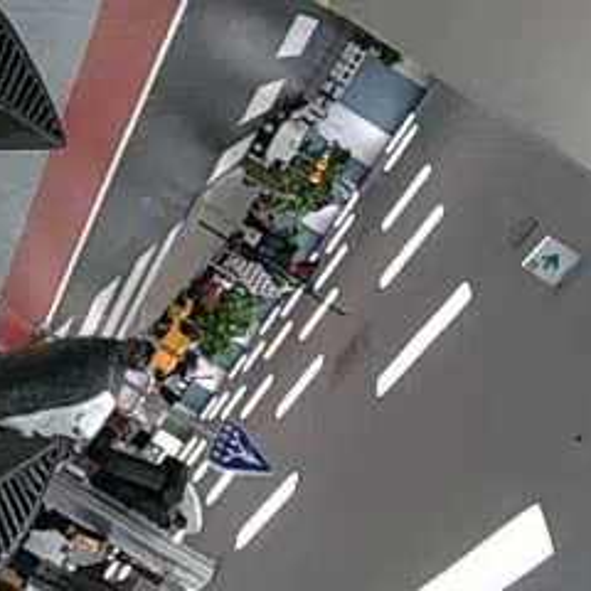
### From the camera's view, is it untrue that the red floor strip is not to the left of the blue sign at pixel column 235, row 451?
yes

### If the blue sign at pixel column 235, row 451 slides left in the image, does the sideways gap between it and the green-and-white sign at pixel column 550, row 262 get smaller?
no

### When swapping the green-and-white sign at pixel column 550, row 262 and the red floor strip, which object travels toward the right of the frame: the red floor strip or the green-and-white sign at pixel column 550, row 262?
the red floor strip

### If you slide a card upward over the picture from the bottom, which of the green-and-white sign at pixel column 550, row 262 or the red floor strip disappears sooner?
the green-and-white sign

